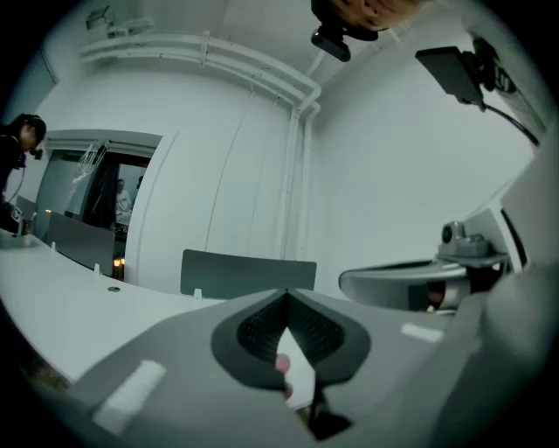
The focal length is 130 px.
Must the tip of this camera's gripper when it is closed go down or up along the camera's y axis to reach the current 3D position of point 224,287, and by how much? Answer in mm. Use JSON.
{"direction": "down", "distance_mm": 277}

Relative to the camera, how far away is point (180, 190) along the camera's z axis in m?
0.788

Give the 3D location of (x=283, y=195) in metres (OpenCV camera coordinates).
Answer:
(0.013, -0.233, 1.076)

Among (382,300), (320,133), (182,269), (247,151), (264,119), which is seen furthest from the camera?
(320,133)

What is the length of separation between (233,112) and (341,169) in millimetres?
1204

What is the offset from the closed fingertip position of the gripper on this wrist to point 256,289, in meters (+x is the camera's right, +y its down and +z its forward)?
(-0.149, 0.308, 0.568)

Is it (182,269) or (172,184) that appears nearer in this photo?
(182,269)

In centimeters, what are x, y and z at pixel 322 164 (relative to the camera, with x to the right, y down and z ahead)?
(44.6, -64.3, 134.0)

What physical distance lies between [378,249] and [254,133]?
143.0cm

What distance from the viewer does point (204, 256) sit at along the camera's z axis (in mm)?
598

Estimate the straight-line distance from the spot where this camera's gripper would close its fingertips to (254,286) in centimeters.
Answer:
65.6

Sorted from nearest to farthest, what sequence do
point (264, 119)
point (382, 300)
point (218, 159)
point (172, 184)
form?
1. point (382, 300)
2. point (172, 184)
3. point (218, 159)
4. point (264, 119)

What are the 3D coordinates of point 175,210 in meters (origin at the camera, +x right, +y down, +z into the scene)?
(-0.732, -0.091, 0.761)

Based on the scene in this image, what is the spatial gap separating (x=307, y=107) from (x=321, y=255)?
5.880ft

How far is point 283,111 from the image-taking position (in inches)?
53.01

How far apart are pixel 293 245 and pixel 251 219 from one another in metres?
0.415

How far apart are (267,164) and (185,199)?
0.743 m

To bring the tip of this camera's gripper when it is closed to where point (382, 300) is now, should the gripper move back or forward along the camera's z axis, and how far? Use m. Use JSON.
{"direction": "back", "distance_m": 0.041}

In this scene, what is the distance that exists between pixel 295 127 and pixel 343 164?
71.7 cm

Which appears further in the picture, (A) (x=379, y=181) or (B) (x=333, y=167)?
(B) (x=333, y=167)

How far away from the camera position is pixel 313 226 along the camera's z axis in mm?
1198

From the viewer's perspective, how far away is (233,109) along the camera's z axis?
1.051 m

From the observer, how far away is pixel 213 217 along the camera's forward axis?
0.875 m

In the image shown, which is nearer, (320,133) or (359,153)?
(359,153)

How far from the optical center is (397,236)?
26.35 inches

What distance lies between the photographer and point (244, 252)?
0.938m

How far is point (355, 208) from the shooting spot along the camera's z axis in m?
0.952
